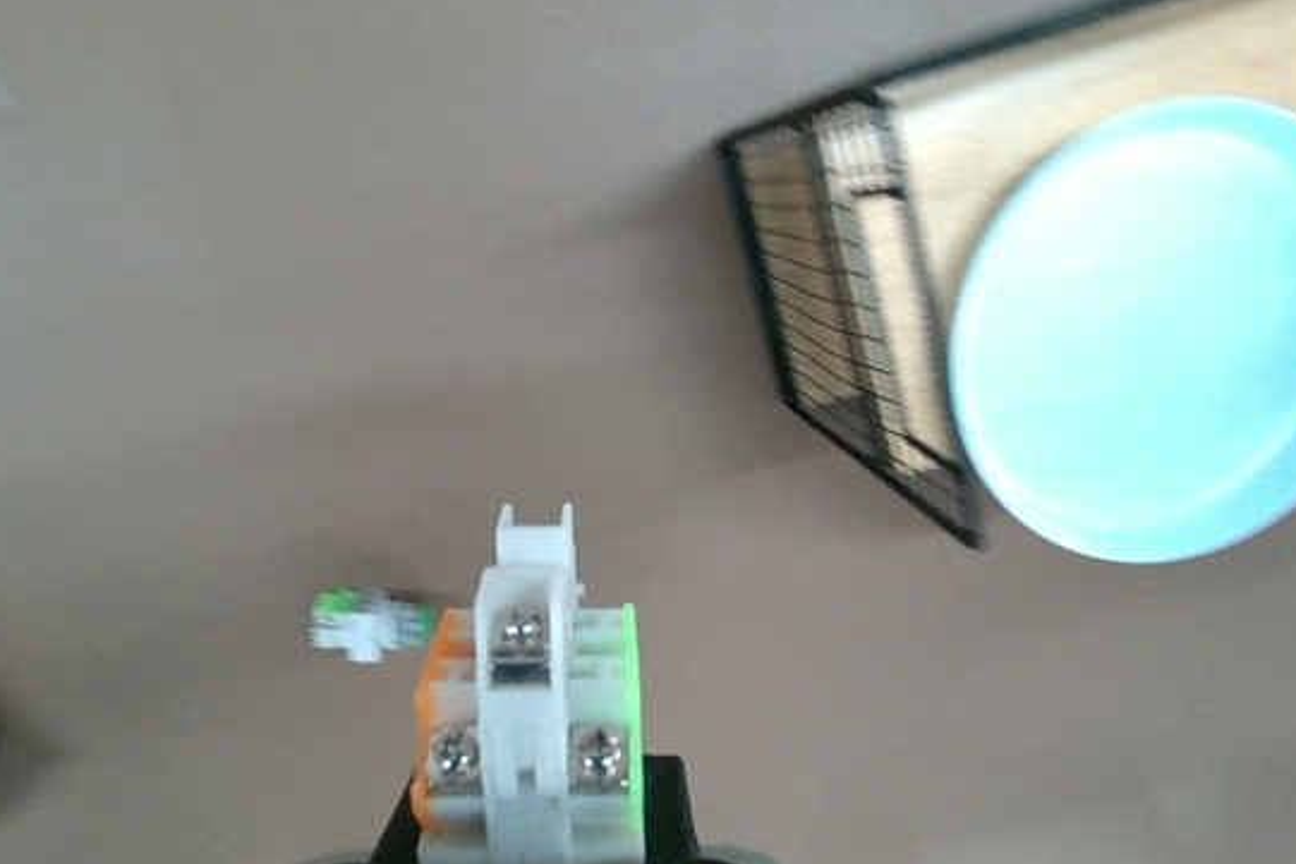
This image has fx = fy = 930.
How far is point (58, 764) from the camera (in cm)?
57.8
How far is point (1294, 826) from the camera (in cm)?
66.8
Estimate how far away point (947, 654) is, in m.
0.607
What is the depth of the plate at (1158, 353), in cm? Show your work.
Physical size ≈ 18.8 cm
Edge pixels: (1158, 104), (1158, 561)
Apparent size = 561 - 104 = 457 px
Depth = focal length × physical size / apparent size = 930 × 18.8 / 457 = 38.3 cm
